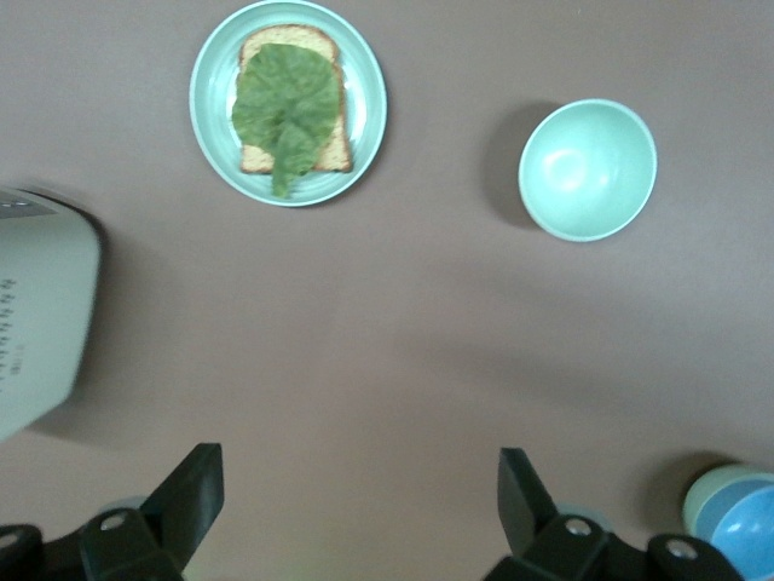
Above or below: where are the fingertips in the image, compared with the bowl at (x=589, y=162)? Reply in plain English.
The fingertips appear below the bowl at (x=589, y=162) in the image.
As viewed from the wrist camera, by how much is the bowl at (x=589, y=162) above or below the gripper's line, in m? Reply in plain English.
I'd say 0.17 meters up.
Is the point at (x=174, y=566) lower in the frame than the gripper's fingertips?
Yes.
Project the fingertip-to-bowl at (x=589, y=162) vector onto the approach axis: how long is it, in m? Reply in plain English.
Approximately 0.35 meters.
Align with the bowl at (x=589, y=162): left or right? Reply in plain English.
The answer is right.
